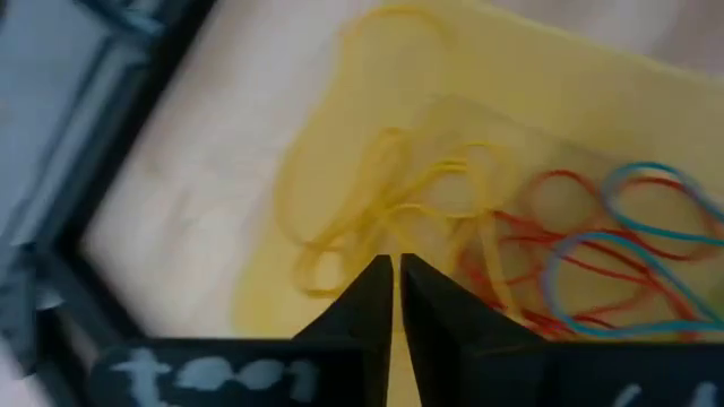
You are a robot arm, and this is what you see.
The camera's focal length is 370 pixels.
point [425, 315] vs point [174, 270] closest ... point [425, 315]
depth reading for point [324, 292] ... 183 mm
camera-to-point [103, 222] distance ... 239 mm
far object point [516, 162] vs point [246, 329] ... point [246, 329]
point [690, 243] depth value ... 133 mm
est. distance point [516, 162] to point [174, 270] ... 196 mm
